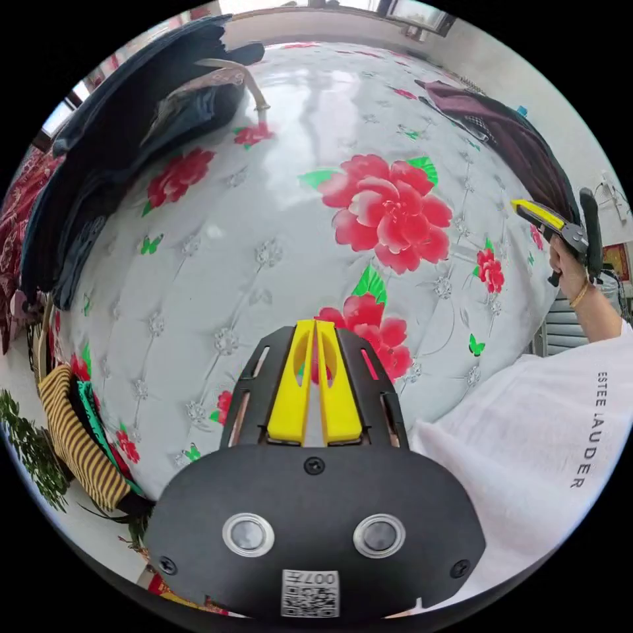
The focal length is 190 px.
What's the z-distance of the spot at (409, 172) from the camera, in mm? Roughly 223 mm from the viewpoint.
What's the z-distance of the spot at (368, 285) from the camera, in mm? Roughly 220 mm from the viewpoint.
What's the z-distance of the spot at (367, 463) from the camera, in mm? Roughly 46 mm from the viewpoint.
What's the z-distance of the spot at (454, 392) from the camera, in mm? Roughly 222 mm from the viewpoint.
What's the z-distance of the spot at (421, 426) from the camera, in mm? Roughly 218 mm from the viewpoint.
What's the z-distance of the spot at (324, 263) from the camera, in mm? Roughly 218 mm from the viewpoint.
